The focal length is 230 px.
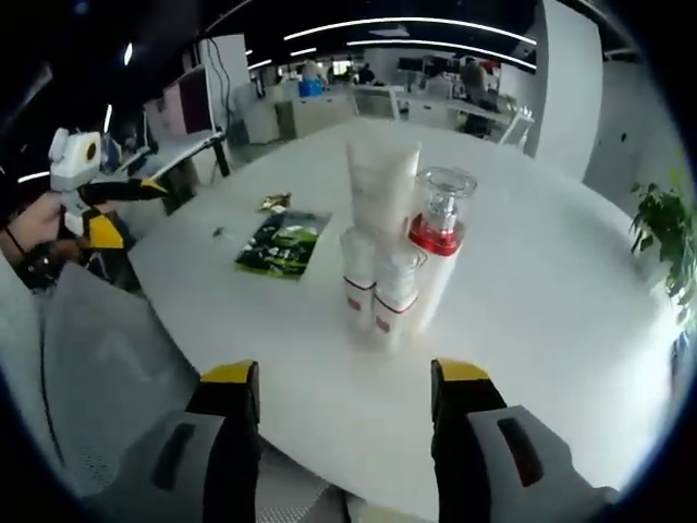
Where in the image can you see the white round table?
(566, 327)

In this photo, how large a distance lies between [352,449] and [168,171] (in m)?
0.69

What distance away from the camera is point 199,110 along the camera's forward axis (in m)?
0.49

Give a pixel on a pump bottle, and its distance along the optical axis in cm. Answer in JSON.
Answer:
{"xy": [441, 234], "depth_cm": 14.9}

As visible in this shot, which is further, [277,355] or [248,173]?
[248,173]

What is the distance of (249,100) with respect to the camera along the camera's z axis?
3.01m

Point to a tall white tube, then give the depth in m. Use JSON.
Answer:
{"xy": [381, 180], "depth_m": 0.153}

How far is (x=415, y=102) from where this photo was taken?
6.146 ft

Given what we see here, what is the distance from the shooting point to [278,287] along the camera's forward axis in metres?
0.30

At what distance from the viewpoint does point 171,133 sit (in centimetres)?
61.5

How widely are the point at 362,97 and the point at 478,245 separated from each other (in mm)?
1993

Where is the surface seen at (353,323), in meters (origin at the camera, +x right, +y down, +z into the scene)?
(0.009, 0.066, 0.245)

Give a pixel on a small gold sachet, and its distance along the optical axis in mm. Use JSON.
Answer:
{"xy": [274, 202], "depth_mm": 452}

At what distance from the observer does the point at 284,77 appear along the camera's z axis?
373.9 cm

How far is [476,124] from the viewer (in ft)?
8.67

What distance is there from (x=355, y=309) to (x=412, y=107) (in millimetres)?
2469

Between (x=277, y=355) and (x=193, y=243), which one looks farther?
(x=193, y=243)

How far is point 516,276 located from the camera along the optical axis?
0.902ft

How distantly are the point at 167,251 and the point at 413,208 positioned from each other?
0.48 metres

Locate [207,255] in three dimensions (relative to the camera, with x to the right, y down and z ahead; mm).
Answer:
(-241, -12, 355)
